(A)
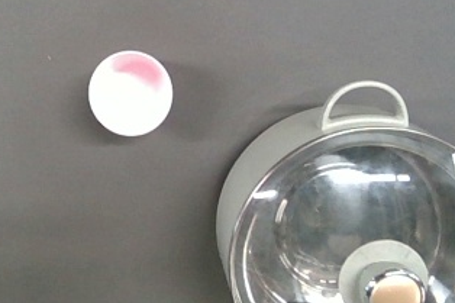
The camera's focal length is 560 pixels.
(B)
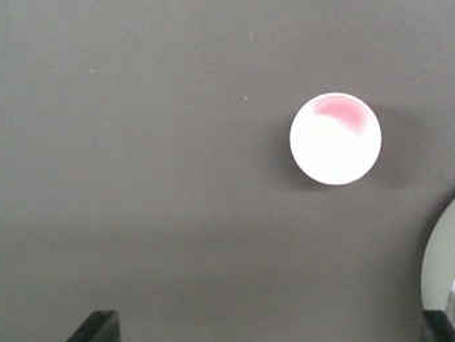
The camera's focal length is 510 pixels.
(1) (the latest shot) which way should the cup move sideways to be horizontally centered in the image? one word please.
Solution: Left.
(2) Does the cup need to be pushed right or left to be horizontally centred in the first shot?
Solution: Right.
